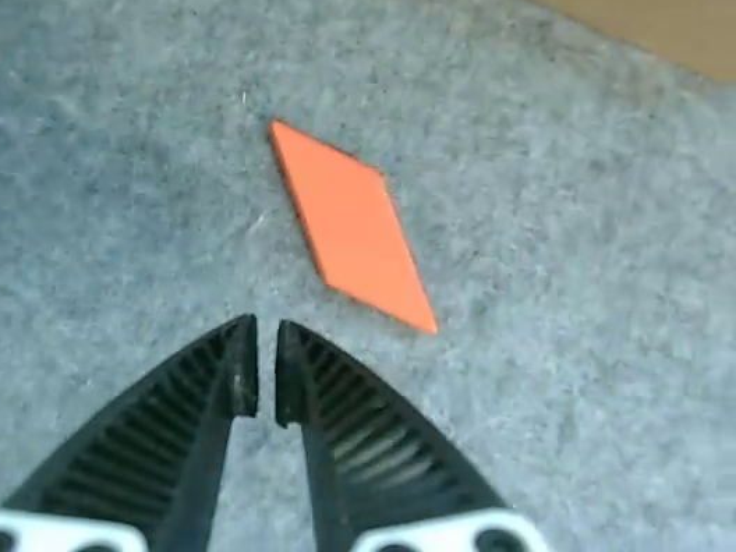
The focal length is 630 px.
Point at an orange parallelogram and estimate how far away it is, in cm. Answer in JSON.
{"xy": [353, 225], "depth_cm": 17.8}
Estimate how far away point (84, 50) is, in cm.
18.1
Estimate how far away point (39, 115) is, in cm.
17.6
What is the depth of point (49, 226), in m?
0.17
